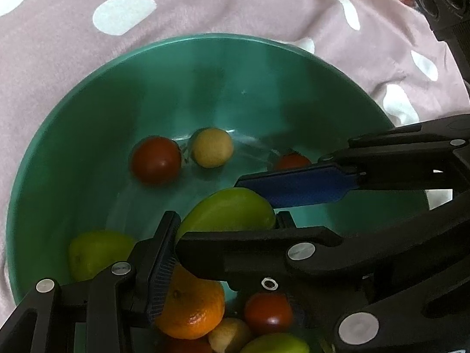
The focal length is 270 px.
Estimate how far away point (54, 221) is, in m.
0.106
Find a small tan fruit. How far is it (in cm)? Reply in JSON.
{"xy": [231, 336], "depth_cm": 11.9}
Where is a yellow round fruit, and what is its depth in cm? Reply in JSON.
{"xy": [212, 148], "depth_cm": 16.7}
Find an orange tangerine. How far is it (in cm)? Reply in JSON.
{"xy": [194, 308], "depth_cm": 11.2}
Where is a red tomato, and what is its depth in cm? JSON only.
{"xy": [268, 312], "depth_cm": 12.6}
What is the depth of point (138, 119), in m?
0.150
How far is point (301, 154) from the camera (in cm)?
18.6
